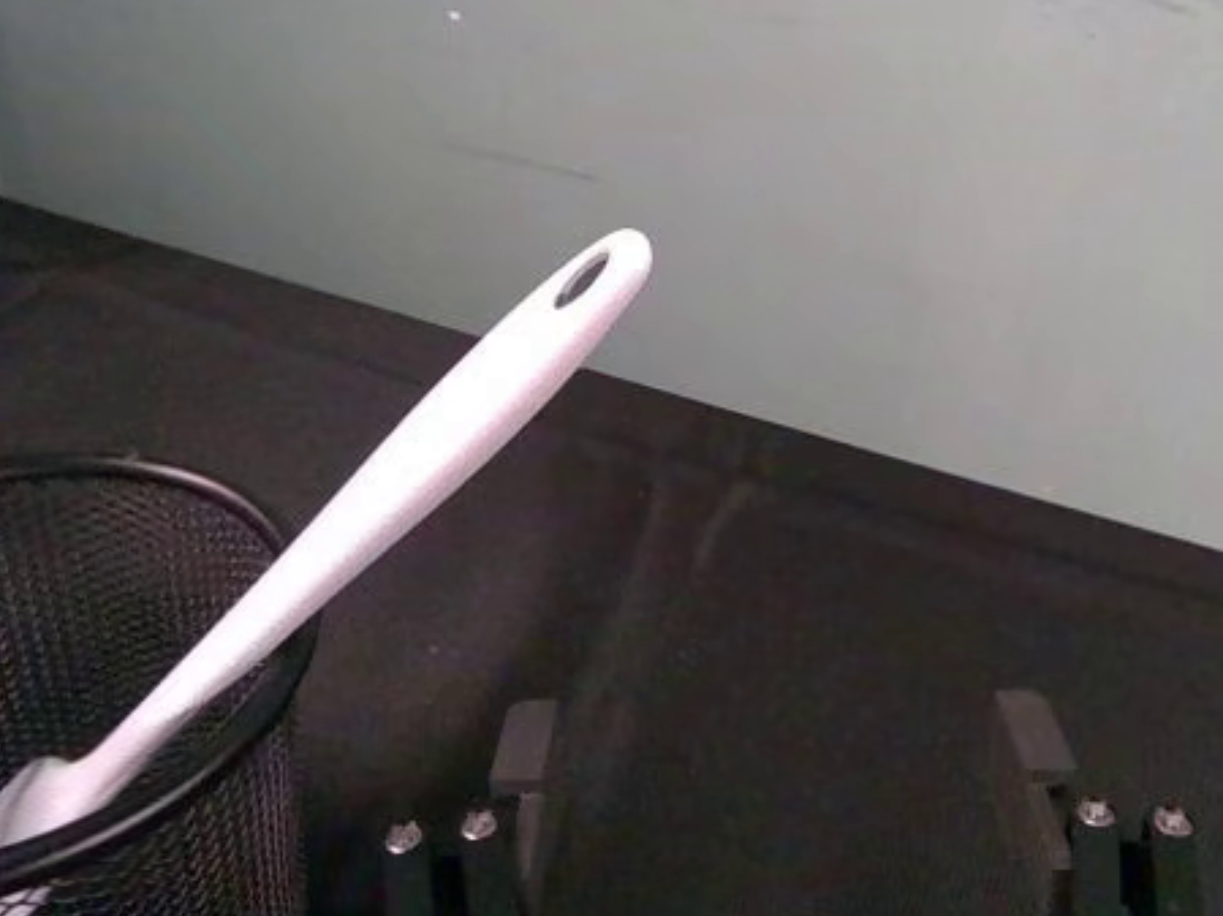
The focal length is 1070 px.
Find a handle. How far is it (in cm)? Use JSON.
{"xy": [520, 362], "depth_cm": 15.6}
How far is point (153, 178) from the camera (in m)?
0.834
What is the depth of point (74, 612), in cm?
20.9
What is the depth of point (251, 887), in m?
0.183
